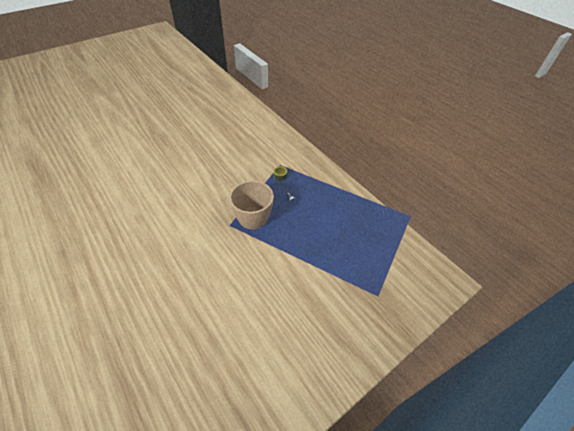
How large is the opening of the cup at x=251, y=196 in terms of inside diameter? About 3.5 in.
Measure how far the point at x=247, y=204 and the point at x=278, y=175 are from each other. About 4.7 in.
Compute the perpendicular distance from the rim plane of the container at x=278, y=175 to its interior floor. About 0.6 in.
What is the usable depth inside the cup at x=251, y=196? About 2.8 in.
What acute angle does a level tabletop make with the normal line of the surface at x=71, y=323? About 90°.
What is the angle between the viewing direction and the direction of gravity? About 39°.
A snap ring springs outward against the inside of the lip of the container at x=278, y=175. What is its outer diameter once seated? About 1.1 in.
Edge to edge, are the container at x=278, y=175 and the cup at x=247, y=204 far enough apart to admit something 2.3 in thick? Yes.
